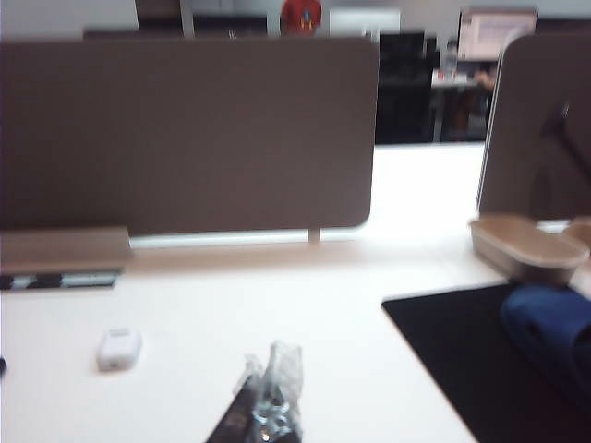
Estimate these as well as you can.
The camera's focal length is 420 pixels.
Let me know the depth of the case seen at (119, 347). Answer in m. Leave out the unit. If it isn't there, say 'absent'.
0.484
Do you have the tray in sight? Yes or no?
Yes
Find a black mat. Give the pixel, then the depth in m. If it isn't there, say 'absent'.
(462, 341), 0.512 metres
